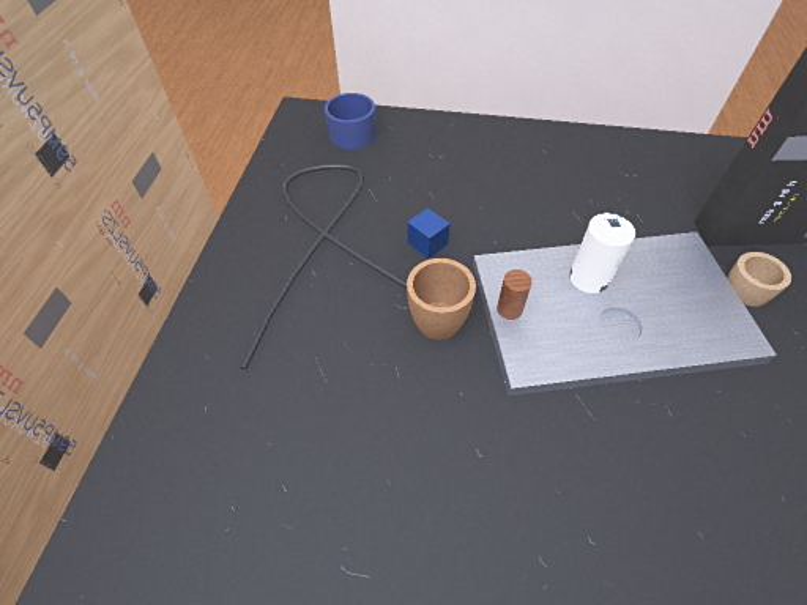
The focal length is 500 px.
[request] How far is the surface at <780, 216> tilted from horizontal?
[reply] 90 deg.
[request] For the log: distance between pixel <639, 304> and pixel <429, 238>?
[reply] 173 mm.
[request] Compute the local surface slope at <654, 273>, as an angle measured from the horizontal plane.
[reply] 0 deg.
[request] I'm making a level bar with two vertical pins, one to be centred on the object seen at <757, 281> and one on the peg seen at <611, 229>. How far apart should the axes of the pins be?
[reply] 132 mm.
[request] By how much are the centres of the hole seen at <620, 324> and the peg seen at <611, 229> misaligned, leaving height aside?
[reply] 48 mm.
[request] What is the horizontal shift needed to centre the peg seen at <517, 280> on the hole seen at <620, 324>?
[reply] 83 mm.
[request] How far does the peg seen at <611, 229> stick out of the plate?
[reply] 56 mm.
